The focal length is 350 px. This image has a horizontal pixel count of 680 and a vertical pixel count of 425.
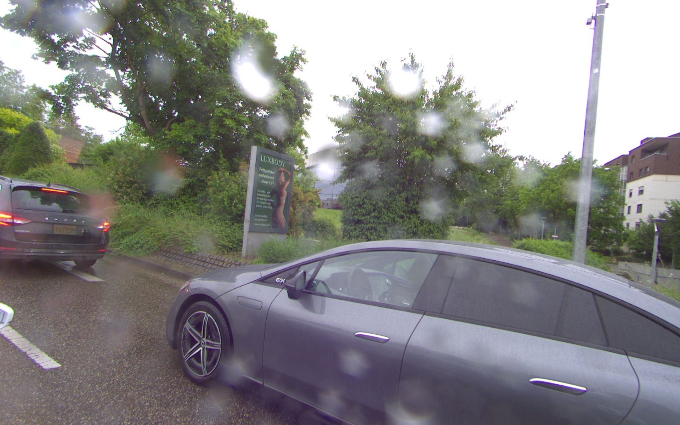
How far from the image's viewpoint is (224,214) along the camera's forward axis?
386 inches

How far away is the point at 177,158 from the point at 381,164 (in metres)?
6.92

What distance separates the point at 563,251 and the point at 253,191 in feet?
91.6

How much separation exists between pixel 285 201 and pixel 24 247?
5122mm

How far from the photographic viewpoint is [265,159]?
8.36 meters

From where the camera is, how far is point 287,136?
46.2 ft

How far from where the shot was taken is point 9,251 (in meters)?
5.17

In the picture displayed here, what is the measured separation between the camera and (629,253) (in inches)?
2078

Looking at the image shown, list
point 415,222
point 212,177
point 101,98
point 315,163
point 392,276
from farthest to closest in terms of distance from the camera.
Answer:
1. point 315,163
2. point 101,98
3. point 212,177
4. point 415,222
5. point 392,276

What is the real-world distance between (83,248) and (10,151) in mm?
22219

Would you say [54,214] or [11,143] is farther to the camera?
[11,143]

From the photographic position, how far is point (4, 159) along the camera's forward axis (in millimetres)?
20977

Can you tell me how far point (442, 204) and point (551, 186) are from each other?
3866cm

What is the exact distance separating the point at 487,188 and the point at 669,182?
6198 cm

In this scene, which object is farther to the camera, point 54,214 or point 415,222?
point 415,222

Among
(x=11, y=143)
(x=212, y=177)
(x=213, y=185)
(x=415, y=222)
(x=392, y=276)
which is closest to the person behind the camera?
(x=392, y=276)

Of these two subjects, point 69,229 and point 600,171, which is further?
point 600,171

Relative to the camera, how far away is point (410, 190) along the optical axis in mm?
7381

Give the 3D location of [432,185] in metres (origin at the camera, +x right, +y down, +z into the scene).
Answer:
(2.01, -0.78, 7.69)

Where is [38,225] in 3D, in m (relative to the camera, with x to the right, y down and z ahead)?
(-4.70, 0.04, 5.42)

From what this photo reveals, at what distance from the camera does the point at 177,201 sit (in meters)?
10.6

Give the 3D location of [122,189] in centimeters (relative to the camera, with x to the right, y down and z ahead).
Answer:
(-726, -104, 1157)

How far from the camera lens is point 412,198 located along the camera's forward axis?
7.50m
